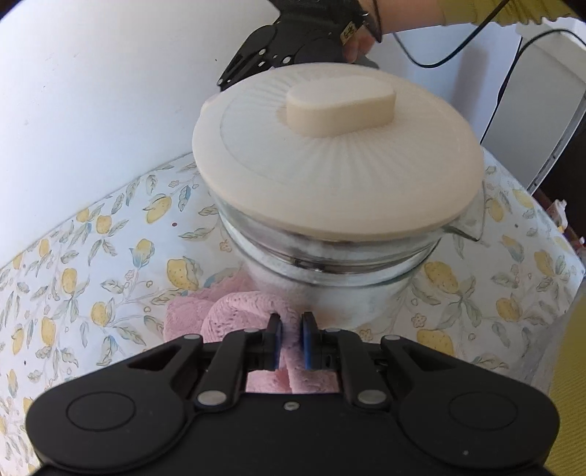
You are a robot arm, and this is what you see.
quick check: the spot at pixel (310,343) or the spot at pixel (490,231) closer to cam?
I'd say the spot at pixel (310,343).

Along the viewing direction, how far away is the tabletop @ (110,256)? Give it in m.
Depth: 0.286 meters.

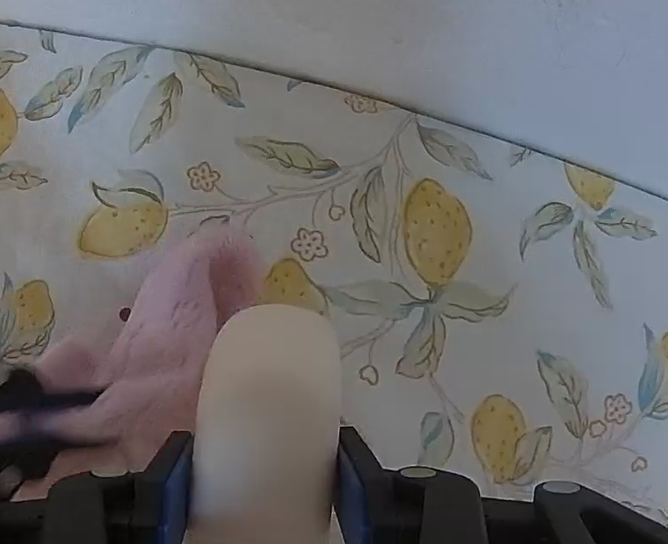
Along the viewing direction, how far away is the spot at pixel (18,194)? Give it in m.
Depth: 0.290 meters.

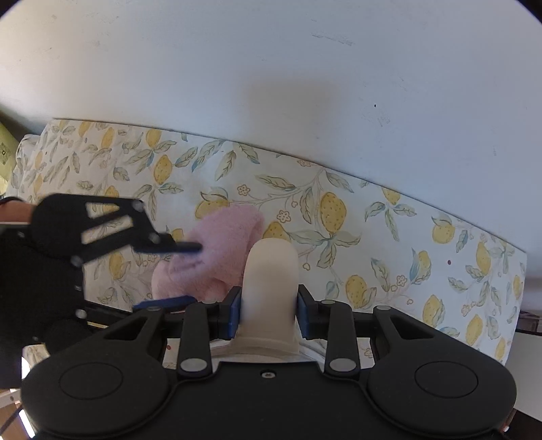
Along the viewing direction, how far away is the white wall @ (271,84)? Give it in m.
Depth: 0.186 meters.

